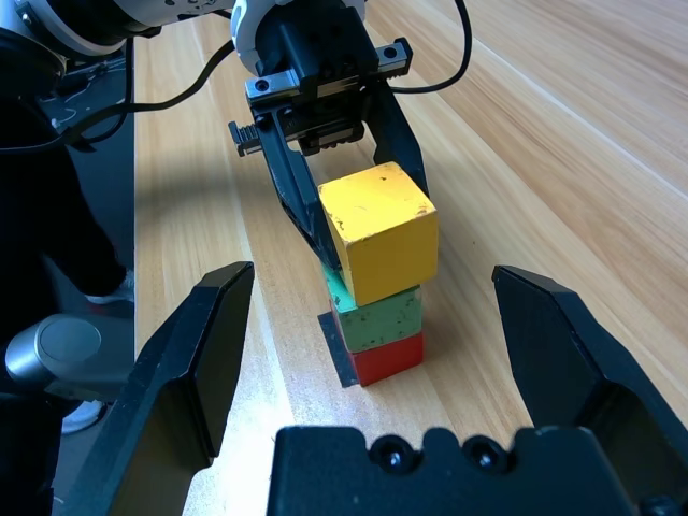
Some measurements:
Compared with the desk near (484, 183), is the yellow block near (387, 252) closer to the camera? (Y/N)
Y
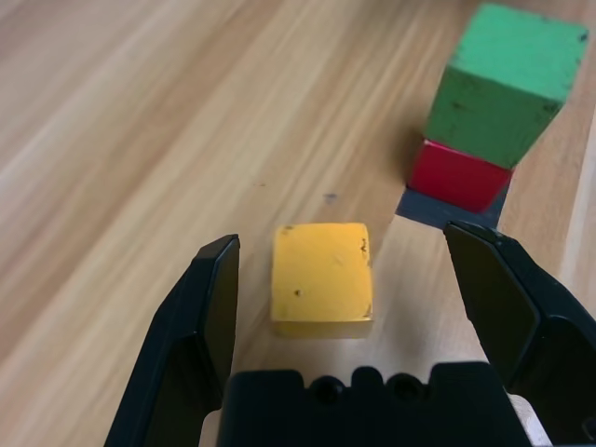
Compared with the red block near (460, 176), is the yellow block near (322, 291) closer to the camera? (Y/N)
Y
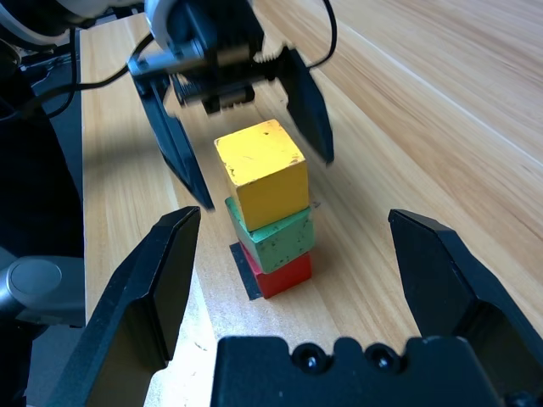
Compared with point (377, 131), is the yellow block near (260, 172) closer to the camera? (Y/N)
Y
